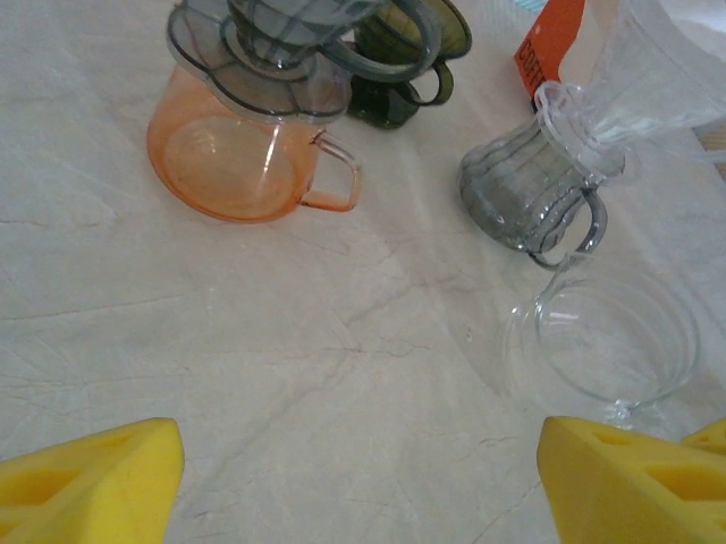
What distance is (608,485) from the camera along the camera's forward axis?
0.227ft

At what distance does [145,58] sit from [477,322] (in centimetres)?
29.9

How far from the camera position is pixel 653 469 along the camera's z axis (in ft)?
0.23

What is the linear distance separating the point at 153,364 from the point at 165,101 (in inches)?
6.58

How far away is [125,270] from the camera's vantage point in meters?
0.23

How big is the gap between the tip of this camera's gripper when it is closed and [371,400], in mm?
171

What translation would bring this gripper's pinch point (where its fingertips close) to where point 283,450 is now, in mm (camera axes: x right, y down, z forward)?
(-38, 55, 132)

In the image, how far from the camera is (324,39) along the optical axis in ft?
0.64

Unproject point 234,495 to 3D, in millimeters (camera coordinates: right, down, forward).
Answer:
(-57, 104, 206)

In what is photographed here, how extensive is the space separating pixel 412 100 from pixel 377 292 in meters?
0.16

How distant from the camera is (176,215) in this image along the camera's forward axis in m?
0.26

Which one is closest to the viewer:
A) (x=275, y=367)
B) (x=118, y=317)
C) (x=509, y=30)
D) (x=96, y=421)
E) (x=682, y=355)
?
(x=96, y=421)

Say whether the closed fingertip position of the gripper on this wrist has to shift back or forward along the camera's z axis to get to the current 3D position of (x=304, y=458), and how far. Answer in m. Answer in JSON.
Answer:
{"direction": "forward", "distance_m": 0.135}

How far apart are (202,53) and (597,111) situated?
0.25 metres

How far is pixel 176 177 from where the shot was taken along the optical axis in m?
0.27

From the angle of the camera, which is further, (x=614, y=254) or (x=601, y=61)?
(x=614, y=254)

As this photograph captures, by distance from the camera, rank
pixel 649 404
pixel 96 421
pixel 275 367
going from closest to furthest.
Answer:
pixel 96 421 < pixel 275 367 < pixel 649 404

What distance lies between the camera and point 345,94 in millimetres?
233

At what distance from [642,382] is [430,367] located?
21.4 centimetres

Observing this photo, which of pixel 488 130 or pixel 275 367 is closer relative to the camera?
pixel 275 367

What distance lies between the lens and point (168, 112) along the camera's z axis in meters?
0.28

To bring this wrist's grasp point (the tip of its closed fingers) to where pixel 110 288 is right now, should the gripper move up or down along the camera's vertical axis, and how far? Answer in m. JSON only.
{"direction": "up", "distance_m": 0.028}

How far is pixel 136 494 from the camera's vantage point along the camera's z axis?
7.5 cm

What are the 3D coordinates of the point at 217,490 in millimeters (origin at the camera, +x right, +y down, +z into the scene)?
(-64, 100, 204)

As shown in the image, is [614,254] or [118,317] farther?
[614,254]

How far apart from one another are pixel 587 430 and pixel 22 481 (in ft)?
0.31

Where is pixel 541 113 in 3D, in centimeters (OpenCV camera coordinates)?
(12.9, -11.2, 30.9)
